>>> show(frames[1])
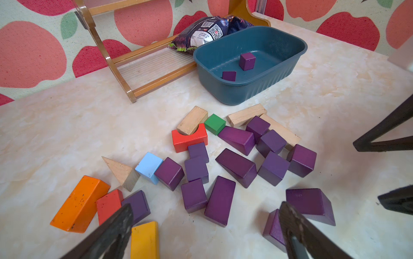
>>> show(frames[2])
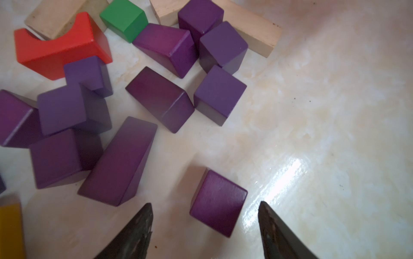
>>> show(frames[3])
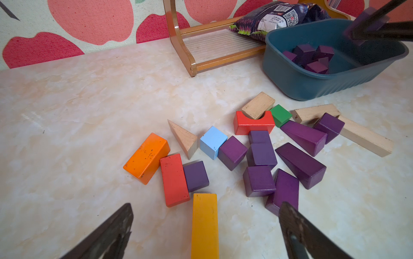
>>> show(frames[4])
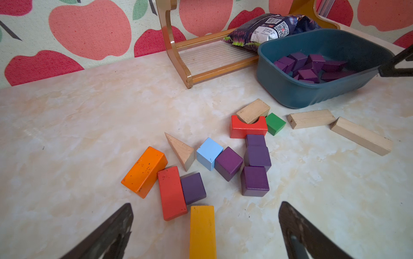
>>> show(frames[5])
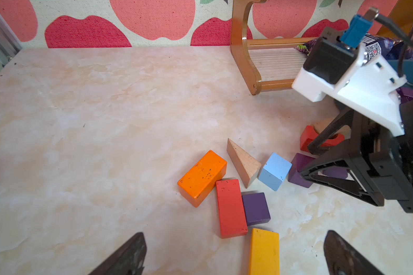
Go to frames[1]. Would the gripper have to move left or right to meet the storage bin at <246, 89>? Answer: right
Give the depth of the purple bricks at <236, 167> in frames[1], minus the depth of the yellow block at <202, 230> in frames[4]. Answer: 5.0 cm
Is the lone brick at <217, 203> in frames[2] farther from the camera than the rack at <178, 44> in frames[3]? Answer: no
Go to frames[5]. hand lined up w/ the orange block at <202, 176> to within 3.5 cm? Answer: no
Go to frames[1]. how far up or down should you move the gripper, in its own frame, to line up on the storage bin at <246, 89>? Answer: up 2.2 cm
